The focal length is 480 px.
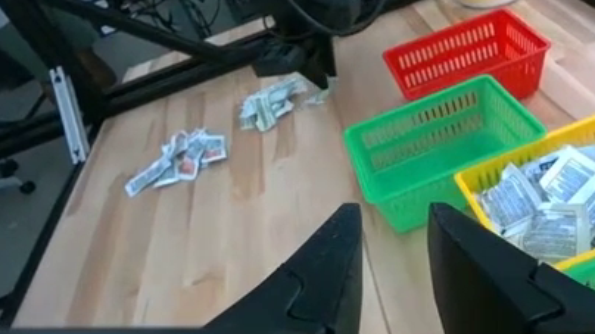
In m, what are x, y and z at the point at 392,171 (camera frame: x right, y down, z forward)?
(0.095, 0.004, 0.468)

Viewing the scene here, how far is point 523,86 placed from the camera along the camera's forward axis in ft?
1.52

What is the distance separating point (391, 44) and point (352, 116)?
0.17 metres

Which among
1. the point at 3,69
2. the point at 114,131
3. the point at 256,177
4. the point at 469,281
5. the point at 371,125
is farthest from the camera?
the point at 3,69

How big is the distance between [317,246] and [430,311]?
296 mm

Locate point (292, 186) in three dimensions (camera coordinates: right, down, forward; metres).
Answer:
(-0.004, 0.020, 0.518)

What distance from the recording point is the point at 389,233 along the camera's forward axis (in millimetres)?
418

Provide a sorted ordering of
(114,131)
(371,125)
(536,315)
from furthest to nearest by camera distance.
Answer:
(114,131), (371,125), (536,315)

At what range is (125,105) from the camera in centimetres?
82.2

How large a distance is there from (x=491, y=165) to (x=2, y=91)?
4.34 metres

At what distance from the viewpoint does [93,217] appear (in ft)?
2.02

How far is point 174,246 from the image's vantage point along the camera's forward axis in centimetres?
51.7

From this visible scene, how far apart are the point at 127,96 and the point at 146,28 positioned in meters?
0.12

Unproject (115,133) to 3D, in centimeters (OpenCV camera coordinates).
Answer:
(-27.6, -5.3, 77.8)

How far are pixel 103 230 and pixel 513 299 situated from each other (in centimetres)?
58.1

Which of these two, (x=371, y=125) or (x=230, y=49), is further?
(x=230, y=49)

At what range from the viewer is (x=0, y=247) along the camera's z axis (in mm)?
2351

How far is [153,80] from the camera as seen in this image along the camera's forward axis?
83.5cm

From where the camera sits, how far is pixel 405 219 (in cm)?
39.4

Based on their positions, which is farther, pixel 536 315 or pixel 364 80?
pixel 364 80

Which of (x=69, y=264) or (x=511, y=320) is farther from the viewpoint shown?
(x=69, y=264)

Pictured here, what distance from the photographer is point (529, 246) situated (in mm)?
316

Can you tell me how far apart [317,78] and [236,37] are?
13.08 inches
